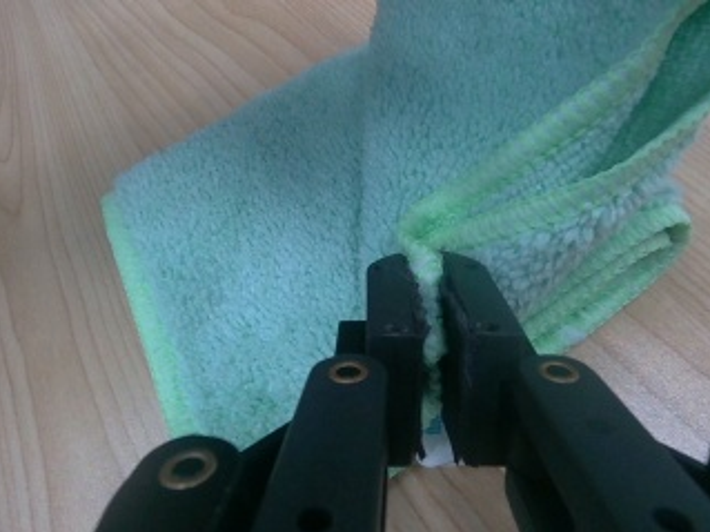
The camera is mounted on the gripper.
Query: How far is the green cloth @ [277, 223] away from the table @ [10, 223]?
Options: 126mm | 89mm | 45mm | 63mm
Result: 126mm
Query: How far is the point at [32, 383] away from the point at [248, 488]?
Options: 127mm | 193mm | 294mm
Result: 127mm
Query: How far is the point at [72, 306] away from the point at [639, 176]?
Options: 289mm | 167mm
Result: 167mm
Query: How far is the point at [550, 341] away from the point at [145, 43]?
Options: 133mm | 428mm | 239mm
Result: 239mm
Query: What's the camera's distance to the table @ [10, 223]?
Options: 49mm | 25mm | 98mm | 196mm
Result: 196mm
